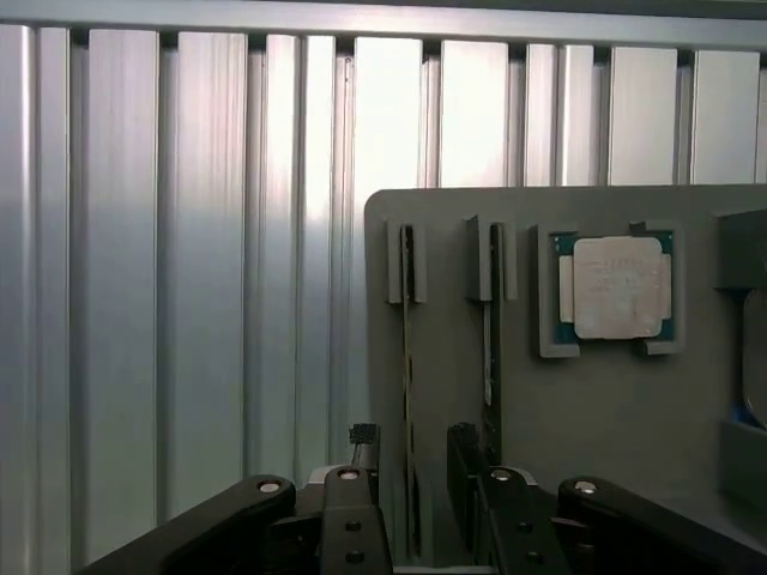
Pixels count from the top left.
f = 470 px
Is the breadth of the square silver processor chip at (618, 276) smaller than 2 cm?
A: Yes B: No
B
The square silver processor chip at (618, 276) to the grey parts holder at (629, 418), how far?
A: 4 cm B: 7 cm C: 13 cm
B
